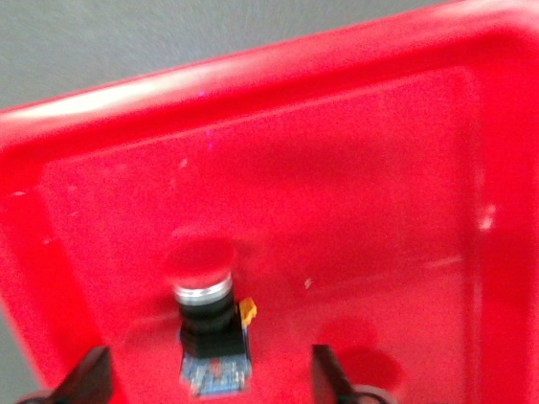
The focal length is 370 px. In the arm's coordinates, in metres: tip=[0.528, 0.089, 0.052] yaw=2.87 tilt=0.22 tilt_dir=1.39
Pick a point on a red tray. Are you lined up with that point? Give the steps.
Red tray: pixel (359, 156)
Spot straight below the gripper: (214, 342)
Error right in the picture ~ 0.074 m
Error up in the picture ~ 0.088 m
Picture right, in the arm's axes = (cos(yaw), sin(yaw)) = (cos(2.87), sin(2.87)) = (-0.963, 0.268)
Picture up, in the arm's axes = (-sin(yaw), cos(yaw)) = (-0.268, -0.963)
Move = error right * picture right + error up * picture up = 0.074 * (-0.963, 0.268) + 0.088 * (-0.268, -0.963) = (-0.095, -0.065) m
Goal = tip + move = (0.528, 0.089) + (-0.095, -0.065) = (0.433, 0.024) m
Length of the move = sqrt((-0.095)**2 + (-0.065)**2) = 0.115 m
Lined up (within 0.02 m)? 0.115 >= 0.02, so no
